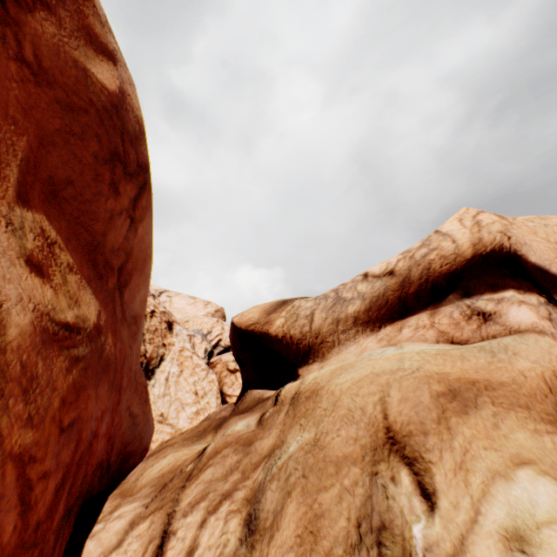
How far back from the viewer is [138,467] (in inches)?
204

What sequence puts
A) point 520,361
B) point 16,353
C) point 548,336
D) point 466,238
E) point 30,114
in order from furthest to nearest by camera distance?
point 466,238
point 548,336
point 520,361
point 30,114
point 16,353

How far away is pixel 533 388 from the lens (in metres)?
3.48

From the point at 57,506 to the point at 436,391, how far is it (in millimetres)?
4703

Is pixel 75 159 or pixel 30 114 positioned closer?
pixel 30 114

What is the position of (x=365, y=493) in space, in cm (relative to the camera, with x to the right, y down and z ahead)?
(85, 211, 273)

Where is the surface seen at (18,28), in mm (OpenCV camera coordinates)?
(-3057, -2944, 3277)

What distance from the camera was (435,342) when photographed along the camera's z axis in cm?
488

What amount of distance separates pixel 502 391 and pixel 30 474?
17.2 feet

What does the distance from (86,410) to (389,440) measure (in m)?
3.96

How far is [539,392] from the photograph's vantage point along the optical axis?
3445 millimetres

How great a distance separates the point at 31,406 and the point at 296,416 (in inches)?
125

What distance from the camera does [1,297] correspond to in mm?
2590

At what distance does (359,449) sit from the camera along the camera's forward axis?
9.93ft

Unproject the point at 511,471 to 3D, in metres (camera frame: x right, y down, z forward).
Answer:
(2.13, 1.77, 2.55)

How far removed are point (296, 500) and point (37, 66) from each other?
19.7 feet

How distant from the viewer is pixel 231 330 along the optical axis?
26.9ft

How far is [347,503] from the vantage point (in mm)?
2730

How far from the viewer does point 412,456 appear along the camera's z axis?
2838 mm

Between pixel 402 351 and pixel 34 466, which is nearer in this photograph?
pixel 34 466

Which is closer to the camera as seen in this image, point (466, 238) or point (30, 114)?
point (30, 114)

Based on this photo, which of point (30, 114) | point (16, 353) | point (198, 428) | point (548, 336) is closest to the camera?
point (16, 353)

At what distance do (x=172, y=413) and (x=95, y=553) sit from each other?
2672cm
